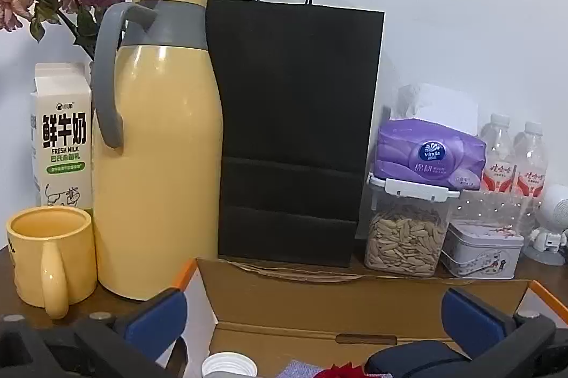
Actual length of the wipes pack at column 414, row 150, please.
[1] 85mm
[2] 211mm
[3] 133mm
3
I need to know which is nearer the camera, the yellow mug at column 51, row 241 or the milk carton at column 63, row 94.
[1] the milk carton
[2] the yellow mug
2
